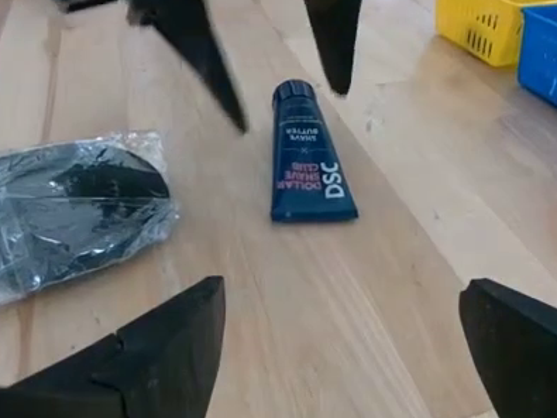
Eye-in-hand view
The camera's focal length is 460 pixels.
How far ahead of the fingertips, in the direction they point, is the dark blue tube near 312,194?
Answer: 13 centimeters
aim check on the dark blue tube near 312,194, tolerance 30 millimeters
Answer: yes
